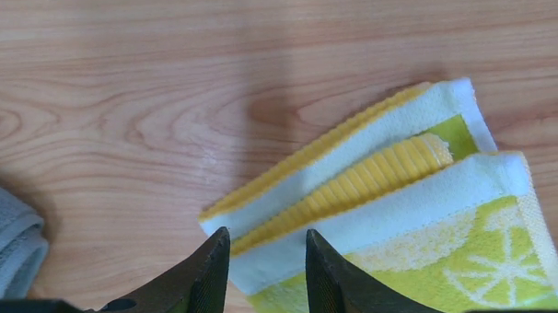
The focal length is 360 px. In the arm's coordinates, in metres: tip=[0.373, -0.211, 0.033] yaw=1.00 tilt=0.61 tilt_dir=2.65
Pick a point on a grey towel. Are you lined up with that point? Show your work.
Grey towel: pixel (8, 249)
Spot straight below the gripper: (268, 230)
Gap right in the picture ≈ -0.112 m
Gap up in the picture ≈ -0.008 m
Picture right, in the arm's axes = (cos(yaw), sin(yaw)) = (cos(1.00), sin(1.00)) = (0.540, 0.841)
Picture up, in the arm's axes = (-sin(yaw), cos(yaw)) = (-0.841, 0.540)
Move = gap right * picture right + gap up * picture up = -0.112 * (0.540, 0.841) + (-0.008) * (-0.841, 0.540) = (-0.054, -0.099) m
Goal = tip + move = (0.373, -0.211) + (-0.054, -0.099) = (0.319, -0.310) m
Length of the move = sqrt((-0.054)^2 + (-0.099)^2) = 0.113 m
Lined up (within 0.02 m)? 0.113 >= 0.02, so no
